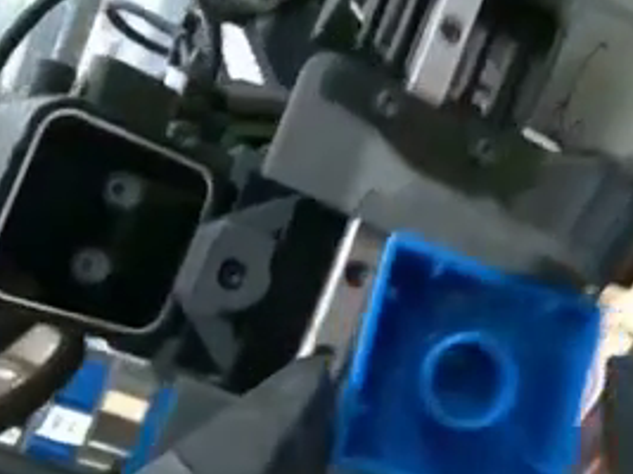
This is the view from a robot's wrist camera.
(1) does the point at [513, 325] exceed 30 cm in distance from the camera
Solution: no
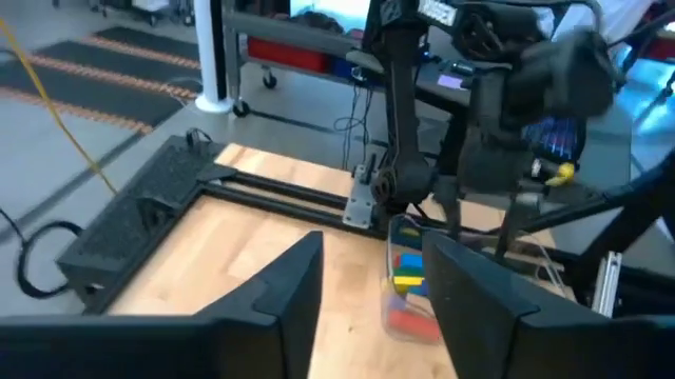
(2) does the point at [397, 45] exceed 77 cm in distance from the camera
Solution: no
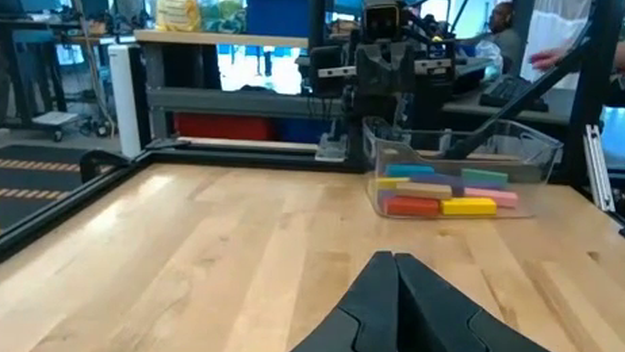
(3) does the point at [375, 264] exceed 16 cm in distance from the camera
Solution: no
